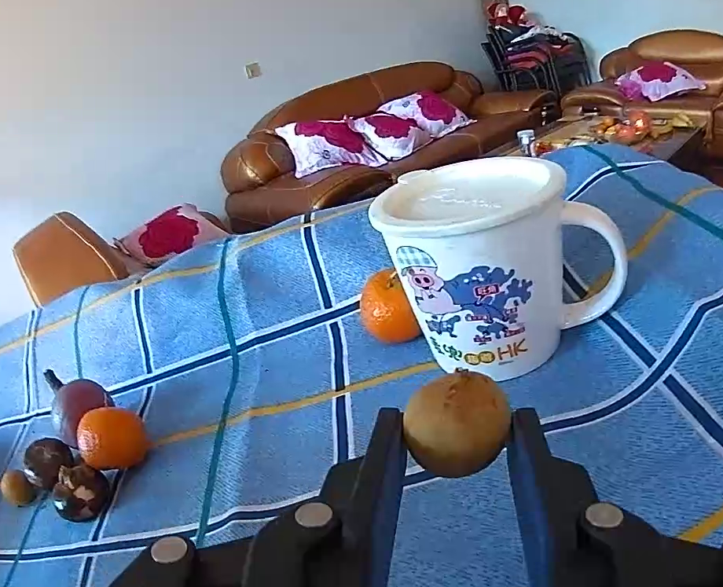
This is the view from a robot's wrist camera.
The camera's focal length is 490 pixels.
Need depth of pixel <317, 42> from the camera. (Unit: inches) About 114.7 in
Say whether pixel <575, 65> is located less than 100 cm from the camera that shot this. No
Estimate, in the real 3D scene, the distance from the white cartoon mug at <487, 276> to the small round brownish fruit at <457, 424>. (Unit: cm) About 11.7 cm
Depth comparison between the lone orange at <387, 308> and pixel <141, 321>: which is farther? Pixel <141, 321>
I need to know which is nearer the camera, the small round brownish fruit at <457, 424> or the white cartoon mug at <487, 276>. The small round brownish fruit
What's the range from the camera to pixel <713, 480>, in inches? About 5.3 in
